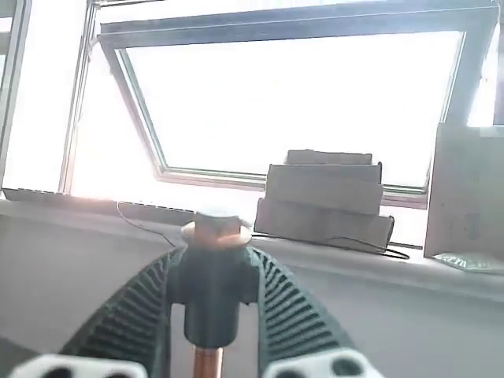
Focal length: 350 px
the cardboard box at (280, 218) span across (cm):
4.8
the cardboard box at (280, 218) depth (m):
0.499
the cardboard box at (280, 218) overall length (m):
0.181
